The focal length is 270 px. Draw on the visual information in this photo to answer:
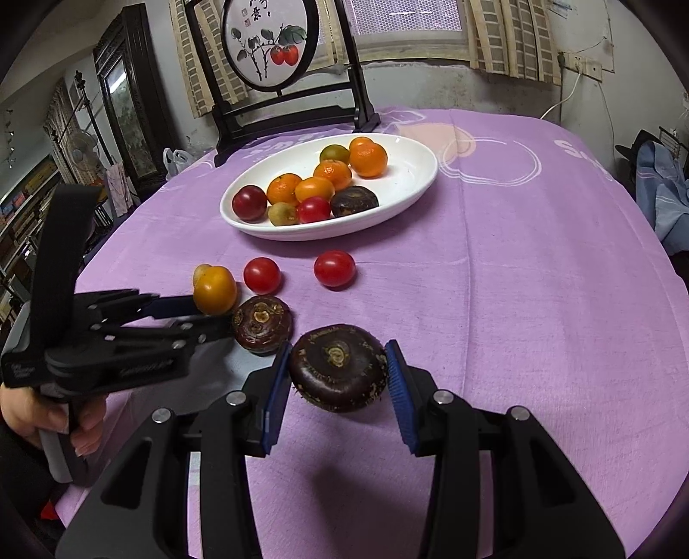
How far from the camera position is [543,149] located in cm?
27.8

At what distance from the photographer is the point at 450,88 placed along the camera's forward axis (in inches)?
29.76

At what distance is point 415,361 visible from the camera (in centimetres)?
14.8

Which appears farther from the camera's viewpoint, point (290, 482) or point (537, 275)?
point (537, 275)

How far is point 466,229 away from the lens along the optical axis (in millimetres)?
213

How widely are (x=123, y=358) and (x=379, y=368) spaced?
120 mm

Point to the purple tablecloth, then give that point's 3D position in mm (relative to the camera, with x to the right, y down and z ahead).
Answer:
(517, 323), at (114, 27, 143)

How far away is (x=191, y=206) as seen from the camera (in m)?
0.376

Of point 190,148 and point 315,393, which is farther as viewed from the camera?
point 190,148

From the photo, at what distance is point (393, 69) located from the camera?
2.524ft

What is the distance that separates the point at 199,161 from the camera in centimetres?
56.5

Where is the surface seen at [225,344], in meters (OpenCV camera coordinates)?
(-0.088, 0.048, 0.184)

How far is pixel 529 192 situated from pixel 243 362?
0.318 metres

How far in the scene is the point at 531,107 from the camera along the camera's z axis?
2.156 feet

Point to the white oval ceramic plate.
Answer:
[414, 189]

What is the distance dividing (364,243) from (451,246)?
75 millimetres

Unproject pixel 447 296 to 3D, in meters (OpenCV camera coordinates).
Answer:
(0.073, 0.010, 0.174)

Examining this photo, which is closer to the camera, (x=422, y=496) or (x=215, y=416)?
(x=215, y=416)
